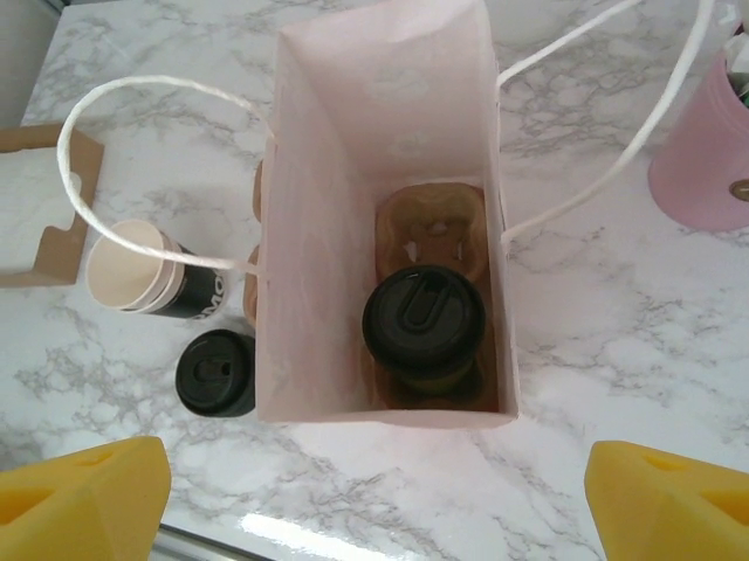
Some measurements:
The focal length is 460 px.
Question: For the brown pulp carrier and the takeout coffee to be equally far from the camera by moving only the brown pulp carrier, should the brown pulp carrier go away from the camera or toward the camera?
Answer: toward the camera

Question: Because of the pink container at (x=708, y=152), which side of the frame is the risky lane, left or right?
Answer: right

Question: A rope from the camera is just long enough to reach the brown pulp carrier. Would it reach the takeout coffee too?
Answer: yes

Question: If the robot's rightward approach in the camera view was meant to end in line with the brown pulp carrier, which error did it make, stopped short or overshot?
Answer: stopped short

